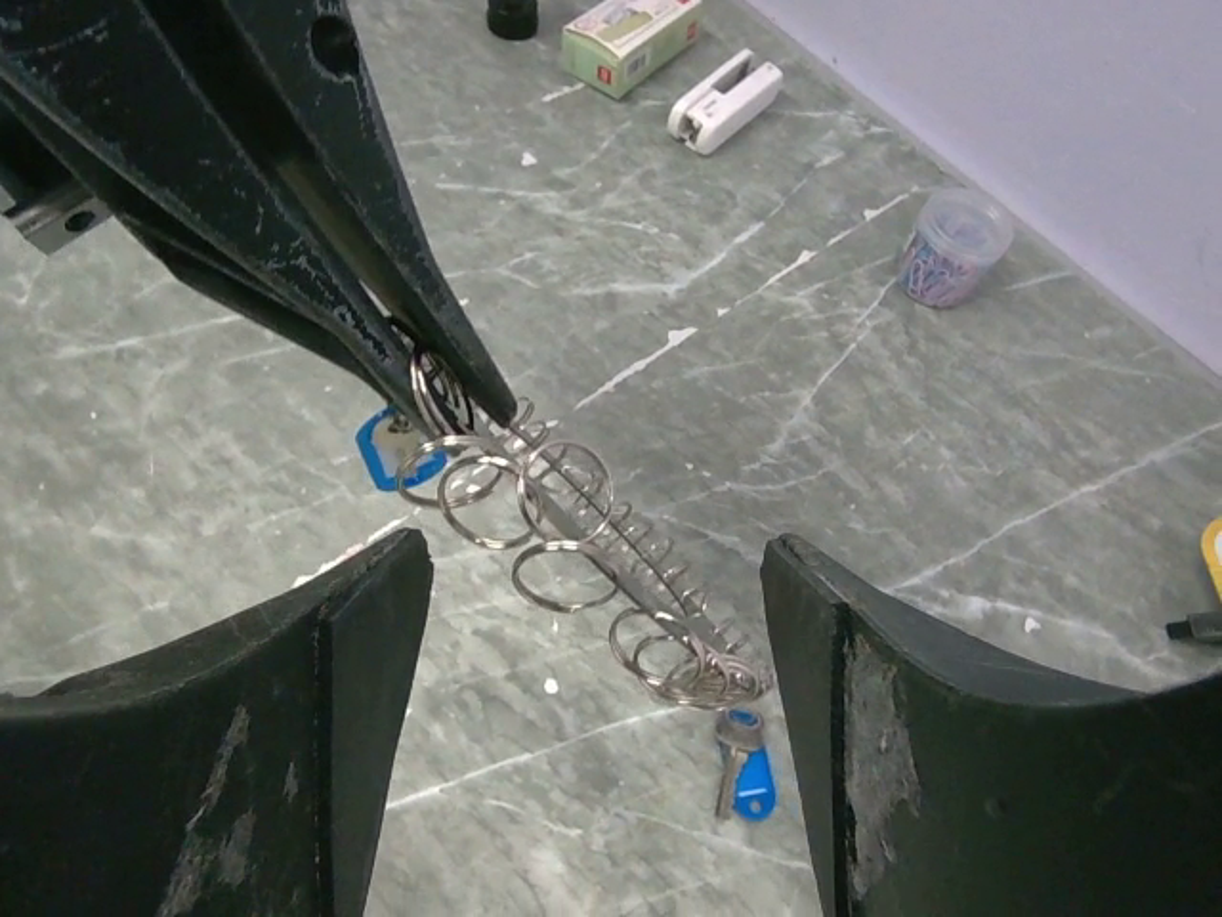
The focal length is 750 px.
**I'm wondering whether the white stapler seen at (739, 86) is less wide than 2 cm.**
No.

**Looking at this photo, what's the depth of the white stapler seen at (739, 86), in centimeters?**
About 55.6 cm.

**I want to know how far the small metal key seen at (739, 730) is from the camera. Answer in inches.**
About 14.4 in.

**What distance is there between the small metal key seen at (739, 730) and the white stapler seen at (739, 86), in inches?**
About 17.8 in.

